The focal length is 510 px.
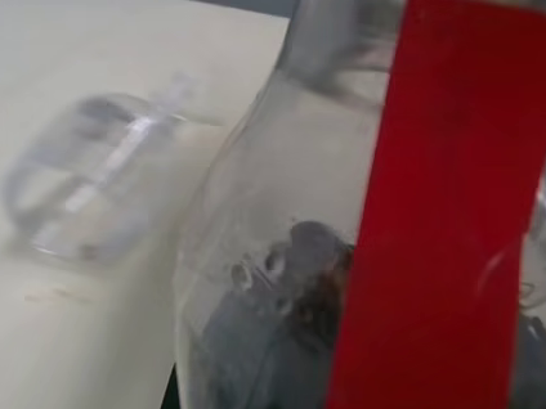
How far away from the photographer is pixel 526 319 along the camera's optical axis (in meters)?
0.090

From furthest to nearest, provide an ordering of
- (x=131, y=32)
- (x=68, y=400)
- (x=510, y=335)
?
(x=131, y=32)
(x=68, y=400)
(x=510, y=335)

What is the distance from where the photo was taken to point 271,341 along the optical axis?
0.090 m

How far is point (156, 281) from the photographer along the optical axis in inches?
10.08

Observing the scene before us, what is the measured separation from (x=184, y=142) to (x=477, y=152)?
281 mm

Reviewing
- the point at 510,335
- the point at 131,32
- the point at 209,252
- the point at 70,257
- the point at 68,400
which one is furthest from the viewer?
the point at 131,32

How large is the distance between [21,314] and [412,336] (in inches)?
8.06

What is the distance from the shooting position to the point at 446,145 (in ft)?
0.299

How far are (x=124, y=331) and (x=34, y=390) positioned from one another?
0.137 ft

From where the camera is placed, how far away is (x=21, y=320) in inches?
9.02

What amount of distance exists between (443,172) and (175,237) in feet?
0.693

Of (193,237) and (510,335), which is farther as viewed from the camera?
(193,237)

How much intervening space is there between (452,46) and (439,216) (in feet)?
0.114

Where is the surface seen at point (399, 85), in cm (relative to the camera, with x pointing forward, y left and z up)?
(9.6, -2.4, 2.3)

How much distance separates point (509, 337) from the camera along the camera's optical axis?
0.079m

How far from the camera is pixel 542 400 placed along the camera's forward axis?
0.083 metres

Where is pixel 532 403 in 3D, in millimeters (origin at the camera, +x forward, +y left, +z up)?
(81, -43, -33)

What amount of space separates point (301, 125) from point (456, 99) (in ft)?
0.232

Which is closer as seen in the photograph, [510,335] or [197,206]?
[510,335]

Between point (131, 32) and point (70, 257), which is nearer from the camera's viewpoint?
point (70, 257)

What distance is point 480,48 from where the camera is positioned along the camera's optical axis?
3.97 inches

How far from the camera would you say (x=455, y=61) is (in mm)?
95

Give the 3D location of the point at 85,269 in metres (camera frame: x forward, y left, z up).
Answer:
(0.256, 0.091, -0.032)
